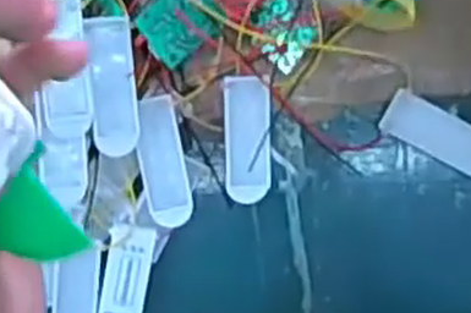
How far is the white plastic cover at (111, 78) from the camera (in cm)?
39.3
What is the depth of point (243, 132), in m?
0.409
